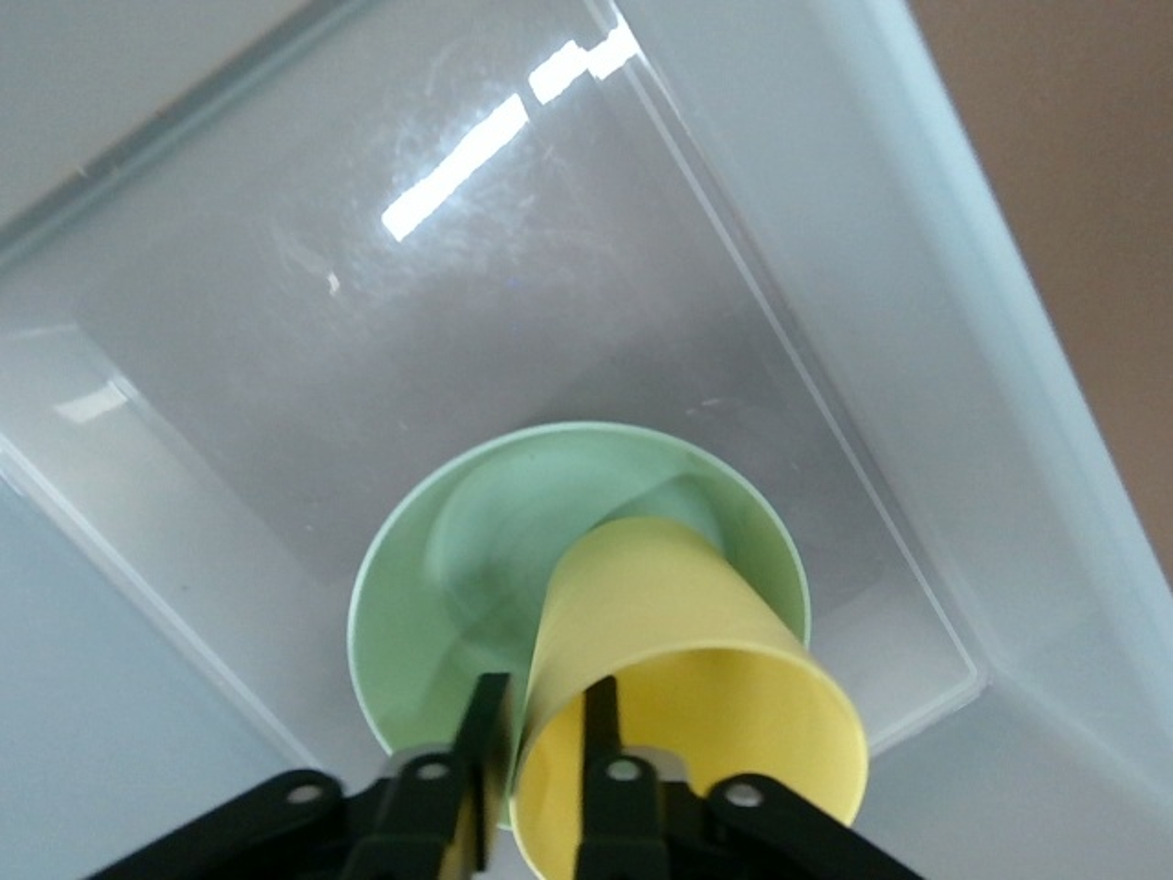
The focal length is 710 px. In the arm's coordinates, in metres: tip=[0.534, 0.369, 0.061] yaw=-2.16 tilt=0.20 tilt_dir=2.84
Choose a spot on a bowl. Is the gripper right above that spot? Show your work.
Bowl: pixel (460, 571)
Going straight down, the gripper lands at: (547, 626)
Offset right in the image ≈ -0.027 m
Offset up in the image ≈ 0.005 m
Image right, in the arm's axes = (cos(yaw), sin(yaw)) = (cos(-2.16), sin(-2.16)) = (-0.556, -0.831)
Image up, in the arm's axes = (-sin(yaw), cos(yaw)) = (0.831, -0.556)
Move = offset right × image right + offset up × image up = -0.027 × (-0.556, -0.831) + 0.005 × (0.831, -0.556) = (0.019, 0.020) m
Target = tip + move = (0.534, 0.369) + (0.019, 0.020) = (0.553, 0.389) m
Length of the move = √(0.019² + 0.020²) = 0.028 m
Lined up (within 0.02 m)? 0.028 ≥ 0.02, so no
